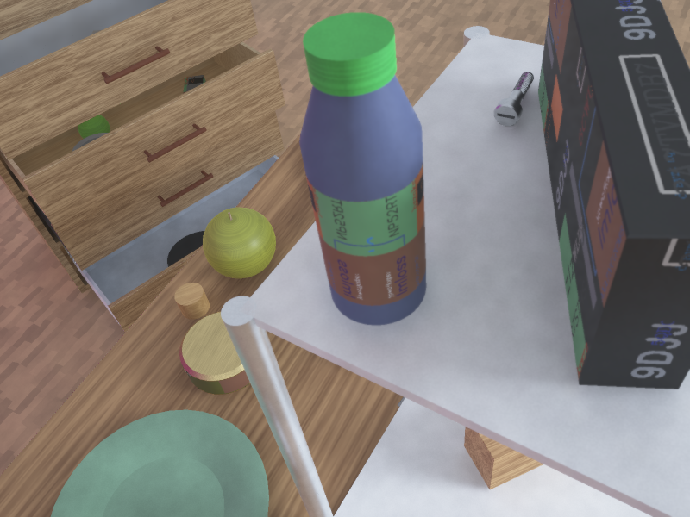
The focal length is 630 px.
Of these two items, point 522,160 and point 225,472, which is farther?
point 225,472

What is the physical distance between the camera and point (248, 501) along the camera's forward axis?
54.9 centimetres

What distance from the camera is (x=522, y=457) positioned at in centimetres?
51.2

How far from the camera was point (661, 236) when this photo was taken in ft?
0.616

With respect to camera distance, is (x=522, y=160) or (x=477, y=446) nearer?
(x=522, y=160)

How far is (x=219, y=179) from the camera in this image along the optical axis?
5.115 ft

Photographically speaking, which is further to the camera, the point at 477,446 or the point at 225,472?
the point at 225,472

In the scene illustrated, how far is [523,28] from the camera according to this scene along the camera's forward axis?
7.382ft

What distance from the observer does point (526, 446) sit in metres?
0.241

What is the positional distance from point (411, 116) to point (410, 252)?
0.060 meters

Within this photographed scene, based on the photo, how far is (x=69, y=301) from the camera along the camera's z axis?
5.339 ft

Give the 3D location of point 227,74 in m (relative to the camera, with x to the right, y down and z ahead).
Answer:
(-0.252, -0.393, 1.342)

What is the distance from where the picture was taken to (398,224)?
0.241m

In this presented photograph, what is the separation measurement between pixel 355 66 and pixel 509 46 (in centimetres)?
26.8

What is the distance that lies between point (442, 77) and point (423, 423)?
323mm

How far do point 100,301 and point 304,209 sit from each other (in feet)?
3.315

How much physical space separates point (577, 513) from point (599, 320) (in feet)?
1.194

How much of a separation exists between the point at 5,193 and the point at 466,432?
1.867 m

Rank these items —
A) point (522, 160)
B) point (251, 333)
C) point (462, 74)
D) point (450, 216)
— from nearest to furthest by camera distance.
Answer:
point (251, 333), point (450, 216), point (522, 160), point (462, 74)

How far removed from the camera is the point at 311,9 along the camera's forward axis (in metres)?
2.521

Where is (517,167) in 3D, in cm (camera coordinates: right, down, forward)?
(9.5, -5.0, 34.5)

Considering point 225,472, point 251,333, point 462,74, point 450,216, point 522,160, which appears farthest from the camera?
point 225,472

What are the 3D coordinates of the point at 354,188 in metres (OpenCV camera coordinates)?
(0.003, -0.025, 0.224)
